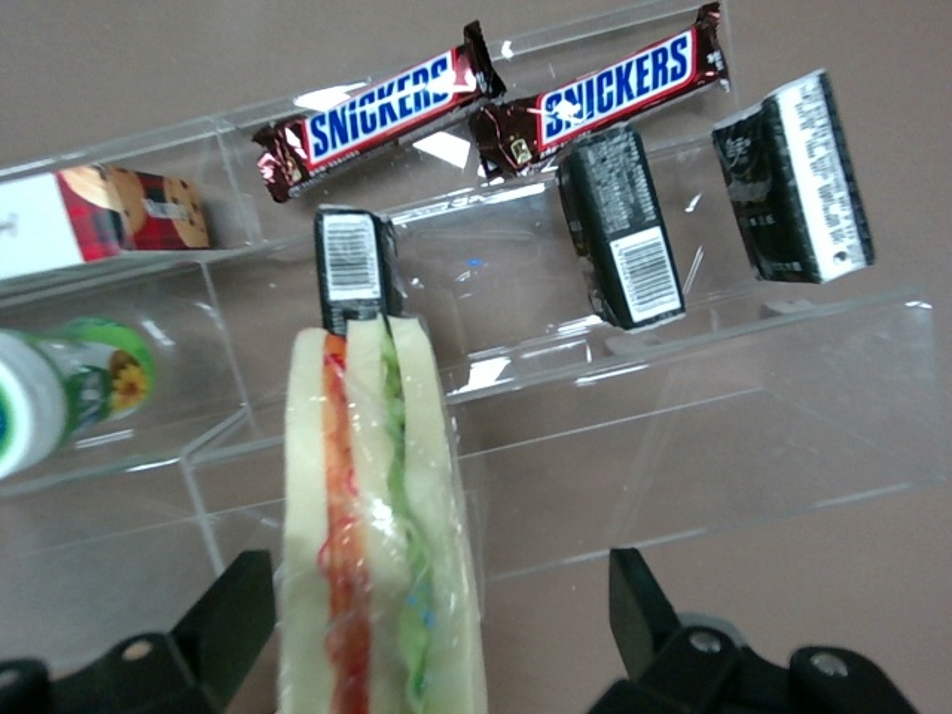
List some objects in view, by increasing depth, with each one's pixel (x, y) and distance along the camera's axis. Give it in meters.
wrapped sandwich: [380, 610]; 0.151 m
Snickers chocolate bar: [789, 174]; 0.211 m
black wrapped snack: [610, 204]; 0.213 m
black wrapped snack: [356, 256]; 0.215 m
white green bottle: [75, 378]; 0.222 m
red white cookie package: [81, 214]; 0.246 m
Snickers chocolate bar: [301, 150]; 0.303 m
Snickers chocolate bar: [513, 137]; 0.304 m
clear plastic tray: [580, 436]; 0.369 m

